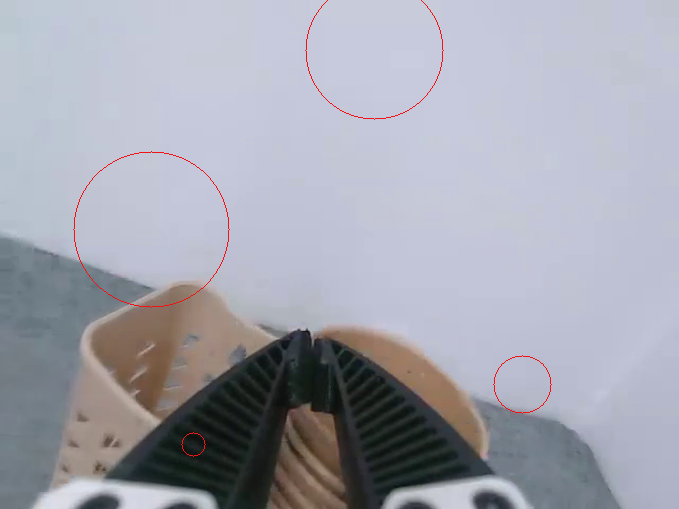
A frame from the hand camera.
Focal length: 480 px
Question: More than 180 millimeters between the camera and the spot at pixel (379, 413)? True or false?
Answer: False

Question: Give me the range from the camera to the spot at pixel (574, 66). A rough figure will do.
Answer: Seen from the camera, the spot at pixel (574, 66) lies at a depth of 385 millimeters.

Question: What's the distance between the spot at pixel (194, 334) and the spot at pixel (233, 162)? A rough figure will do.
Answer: The direct distance between the spot at pixel (194, 334) and the spot at pixel (233, 162) works out to 208 millimeters.

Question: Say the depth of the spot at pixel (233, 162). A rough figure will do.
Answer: By my estimate, the spot at pixel (233, 162) is 416 millimeters from the camera.

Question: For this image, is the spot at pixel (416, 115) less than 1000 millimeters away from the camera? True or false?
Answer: True

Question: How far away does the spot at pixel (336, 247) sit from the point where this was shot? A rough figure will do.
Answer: The spot at pixel (336, 247) is at a depth of 463 millimeters.

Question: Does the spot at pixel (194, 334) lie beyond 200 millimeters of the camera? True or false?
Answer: True

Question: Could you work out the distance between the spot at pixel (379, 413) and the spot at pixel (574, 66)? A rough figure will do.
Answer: The direct distance between the spot at pixel (379, 413) and the spot at pixel (574, 66) works out to 384 millimeters.

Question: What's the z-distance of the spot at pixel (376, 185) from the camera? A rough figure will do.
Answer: Seen from the camera, the spot at pixel (376, 185) lies at a depth of 432 millimeters.

